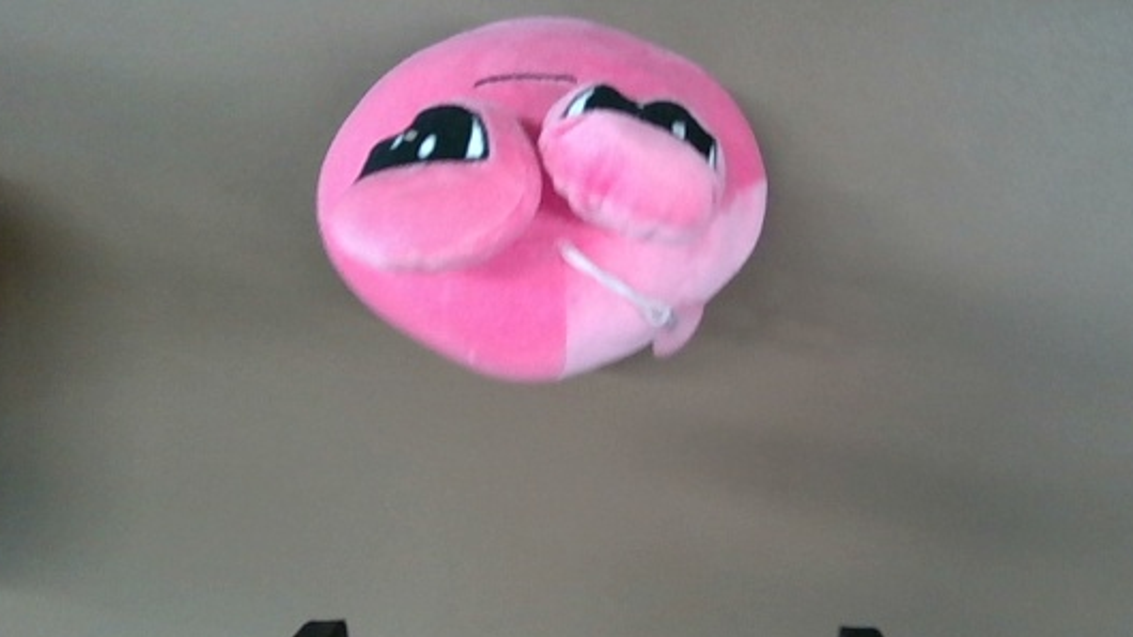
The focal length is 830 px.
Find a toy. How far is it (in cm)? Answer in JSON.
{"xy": [621, 223], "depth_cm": 23.1}
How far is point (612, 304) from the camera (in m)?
0.290
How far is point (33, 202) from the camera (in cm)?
42.1
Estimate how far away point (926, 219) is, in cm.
42.5
